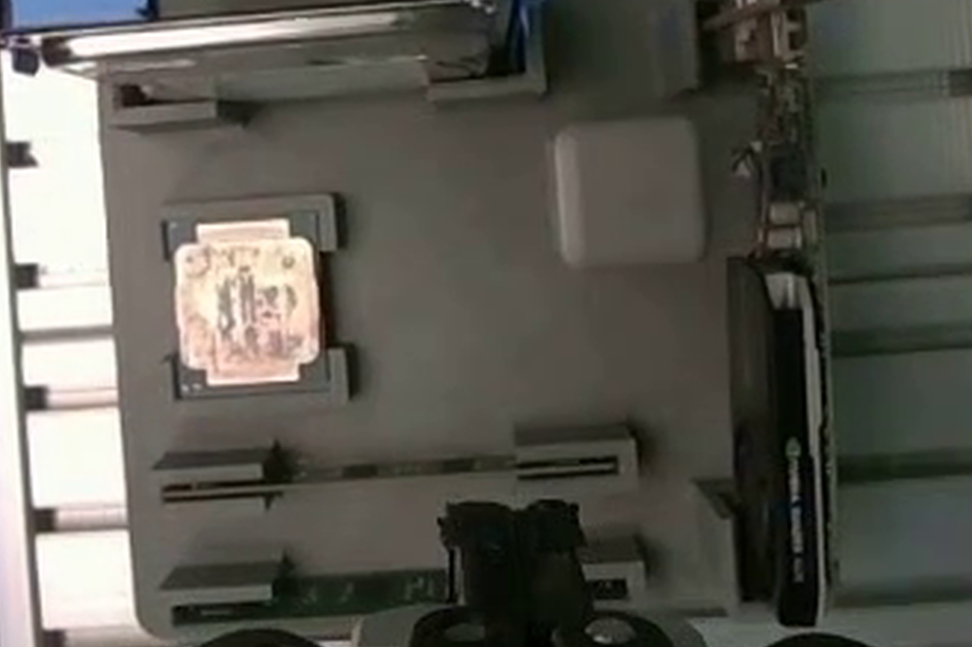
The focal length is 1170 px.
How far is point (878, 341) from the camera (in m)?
0.366
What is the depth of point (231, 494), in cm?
34.6
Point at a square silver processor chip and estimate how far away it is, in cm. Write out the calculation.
Location: (243, 276)
Edge pixels: (242, 223), (252, 386)
Size in pixels = sqrt((252 - 242)^2 + (386 - 223)^2) = 163 px
Actual size: about 4.9 cm
Distance from the camera = focal length * actual size / size in pixels = 1170 * 4.9 / 163 = 35.2 cm
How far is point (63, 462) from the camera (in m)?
0.378
